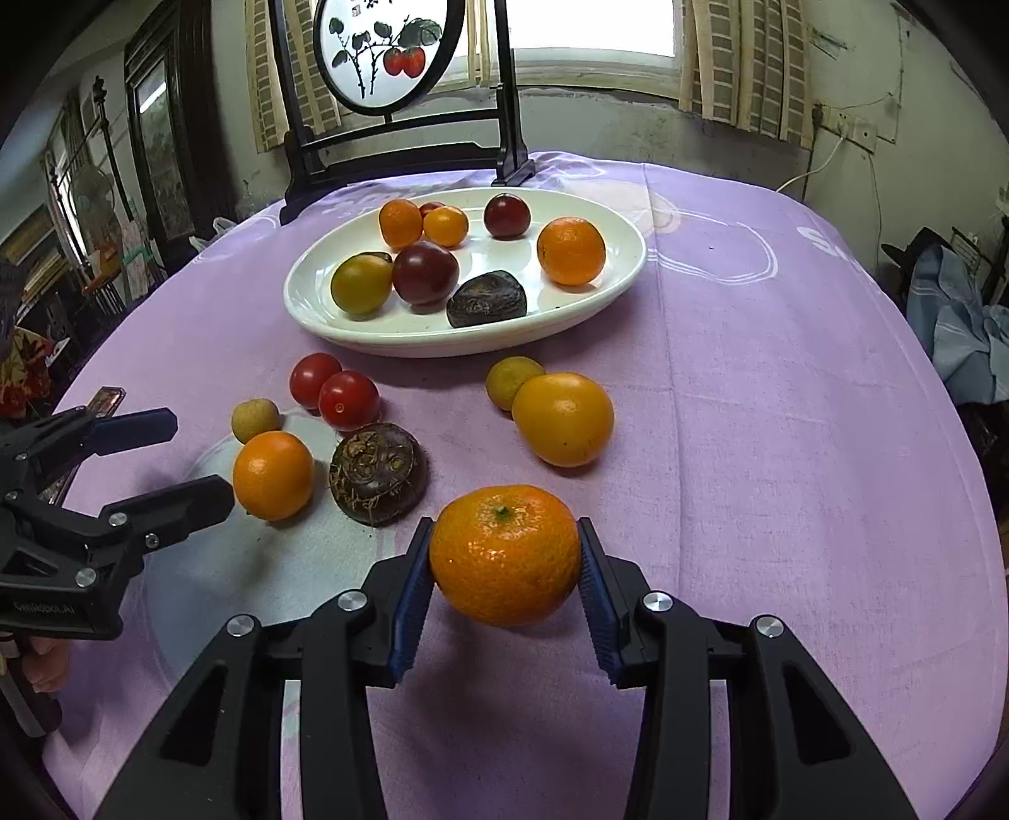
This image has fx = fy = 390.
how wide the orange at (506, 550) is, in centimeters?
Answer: approx. 4.0cm
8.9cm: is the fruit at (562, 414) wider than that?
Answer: no
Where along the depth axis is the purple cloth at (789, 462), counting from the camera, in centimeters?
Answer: approx. 14.6cm
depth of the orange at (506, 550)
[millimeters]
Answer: approx. 93mm
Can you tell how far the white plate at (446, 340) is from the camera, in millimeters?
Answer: approx. 166mm
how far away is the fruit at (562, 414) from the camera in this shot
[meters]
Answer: approx. 0.141m
